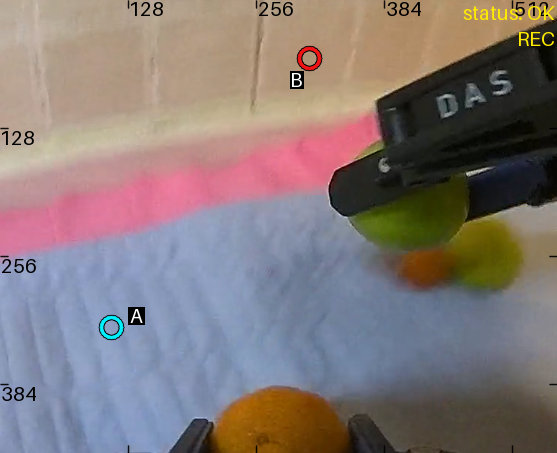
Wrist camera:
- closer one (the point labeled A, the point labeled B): point labeled A
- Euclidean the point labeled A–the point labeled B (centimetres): 24.6
